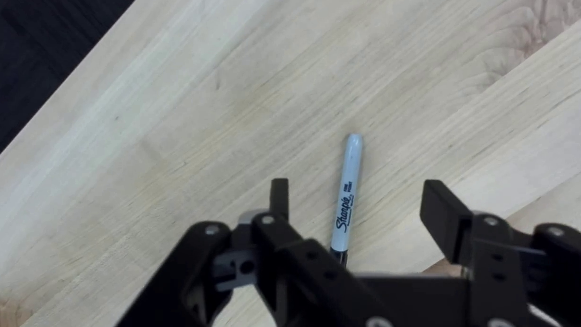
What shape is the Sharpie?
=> Long, thin cylinder
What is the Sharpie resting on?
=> The Sharpie is on a pale wooden surface.
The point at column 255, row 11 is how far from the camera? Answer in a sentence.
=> The depth is 22.7 cm.
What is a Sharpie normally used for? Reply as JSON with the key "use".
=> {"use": "writing or drawing"}
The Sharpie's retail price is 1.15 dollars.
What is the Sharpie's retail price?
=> The Sharpie's retail price is 1.15 dollars.
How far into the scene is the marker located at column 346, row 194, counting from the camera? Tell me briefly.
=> 24.1 cm from the camera.
